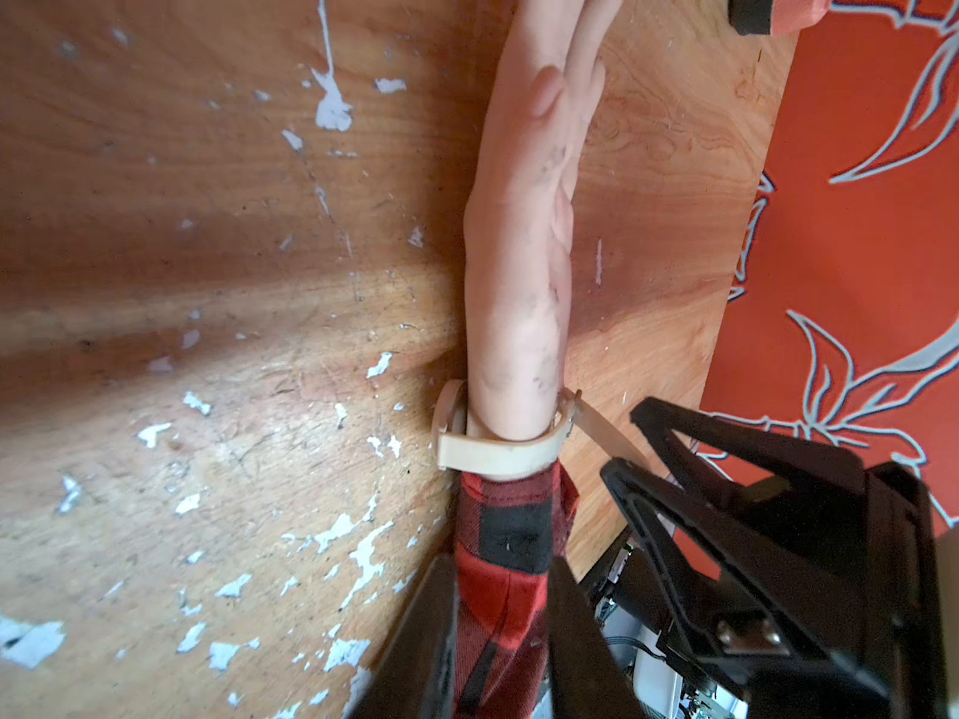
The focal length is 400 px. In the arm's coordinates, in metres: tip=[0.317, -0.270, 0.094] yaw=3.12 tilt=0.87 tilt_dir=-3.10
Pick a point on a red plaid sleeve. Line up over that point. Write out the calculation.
Red plaid sleeve: at (508, 529)
Spot straight below the gripper: (334, 443)
Offset right in the image: about 0.050 m
Offset up in the image: about -0.053 m
Image right, in the arm's axes = (cos(yaw), sin(yaw)) = (cos(3.12), sin(3.12)) = (-1.000, 0.022)
Image up, in the arm's axes = (-sin(yaw), cos(yaw)) = (-0.022, -1.000)
Move = offset right * image right + offset up * image up = 0.050 * (-1.000, 0.022) + (-0.053) * (-0.022, -1.000) = (-0.049, 0.054) m
New position = tip + move = (0.317, -0.270) + (-0.049, 0.054) = (0.268, -0.216) m
Length of the move = sqrt((-0.049)^2 + 0.054^2) = 0.073 m
Lined up before the move (within 0.02 m)? 0.073 >= 0.02, so no
